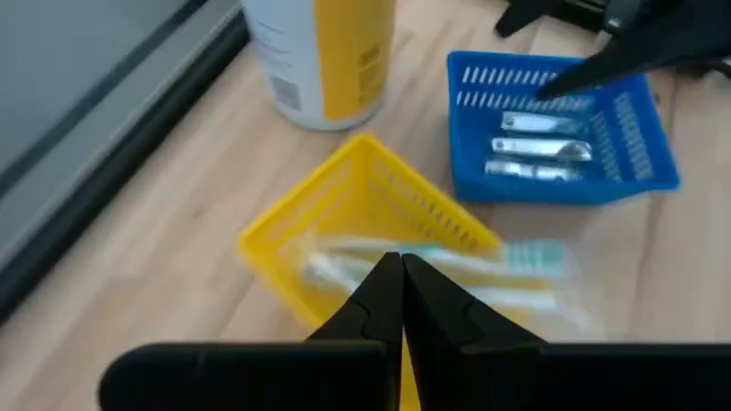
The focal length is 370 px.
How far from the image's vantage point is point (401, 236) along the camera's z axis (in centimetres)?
27.7

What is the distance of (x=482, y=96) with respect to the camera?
315mm

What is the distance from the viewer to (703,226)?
0.294 meters

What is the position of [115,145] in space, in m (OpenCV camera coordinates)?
(-0.196, -0.049, 0.285)

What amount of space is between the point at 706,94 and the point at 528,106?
0.185 m

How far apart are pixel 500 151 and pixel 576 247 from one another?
9.5 centimetres

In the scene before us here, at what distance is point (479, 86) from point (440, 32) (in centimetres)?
10.0

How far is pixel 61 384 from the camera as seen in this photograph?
231 millimetres

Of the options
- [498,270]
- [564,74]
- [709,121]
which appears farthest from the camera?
[709,121]

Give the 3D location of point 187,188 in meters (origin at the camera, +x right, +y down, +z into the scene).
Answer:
(-0.142, -0.016, 0.290)

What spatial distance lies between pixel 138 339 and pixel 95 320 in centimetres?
3.4

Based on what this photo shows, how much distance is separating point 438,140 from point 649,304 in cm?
20.0

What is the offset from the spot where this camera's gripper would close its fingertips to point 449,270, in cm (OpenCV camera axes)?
(3.8, 1.7, 11.0)

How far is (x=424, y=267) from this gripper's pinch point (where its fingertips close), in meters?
0.017

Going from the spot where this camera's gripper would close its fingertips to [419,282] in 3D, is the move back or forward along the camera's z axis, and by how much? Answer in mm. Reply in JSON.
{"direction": "back", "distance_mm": 25}

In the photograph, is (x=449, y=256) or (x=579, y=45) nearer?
(x=449, y=256)

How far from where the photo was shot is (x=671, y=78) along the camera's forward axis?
1.166 ft

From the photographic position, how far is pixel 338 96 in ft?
0.904

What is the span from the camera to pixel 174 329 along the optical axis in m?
0.247

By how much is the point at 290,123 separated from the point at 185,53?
15.4 centimetres

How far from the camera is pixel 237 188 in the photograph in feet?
0.958

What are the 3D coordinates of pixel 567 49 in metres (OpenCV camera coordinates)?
(0.199, -0.160, 0.368)

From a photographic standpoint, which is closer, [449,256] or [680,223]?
[449,256]

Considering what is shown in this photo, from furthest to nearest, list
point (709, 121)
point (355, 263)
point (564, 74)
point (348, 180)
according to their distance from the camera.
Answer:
point (709, 121)
point (348, 180)
point (355, 263)
point (564, 74)

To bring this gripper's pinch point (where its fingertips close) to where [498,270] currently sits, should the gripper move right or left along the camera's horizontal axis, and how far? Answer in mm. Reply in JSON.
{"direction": "right", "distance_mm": 64}

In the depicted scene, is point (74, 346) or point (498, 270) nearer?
point (498, 270)

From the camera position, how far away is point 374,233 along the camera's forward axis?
0.278 meters
